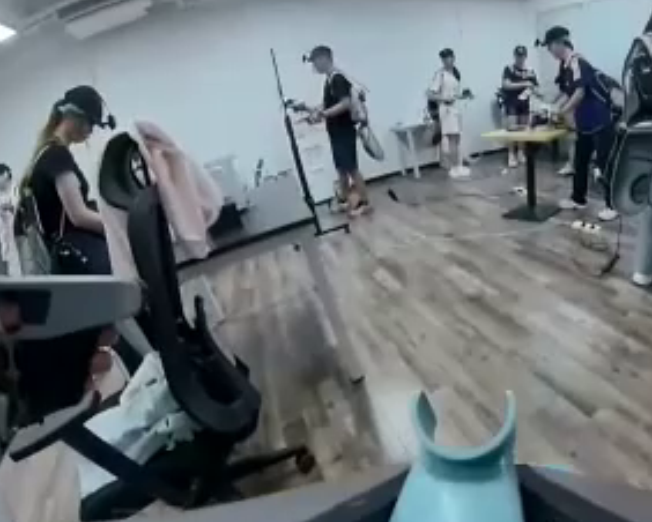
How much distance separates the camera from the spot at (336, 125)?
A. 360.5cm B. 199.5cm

A. 360.5cm

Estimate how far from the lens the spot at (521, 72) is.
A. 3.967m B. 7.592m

A. 3.967m

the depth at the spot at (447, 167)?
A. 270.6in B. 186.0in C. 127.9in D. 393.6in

B. 186.0in

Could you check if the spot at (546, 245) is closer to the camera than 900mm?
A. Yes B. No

B. No

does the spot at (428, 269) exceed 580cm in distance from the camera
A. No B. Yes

A. No

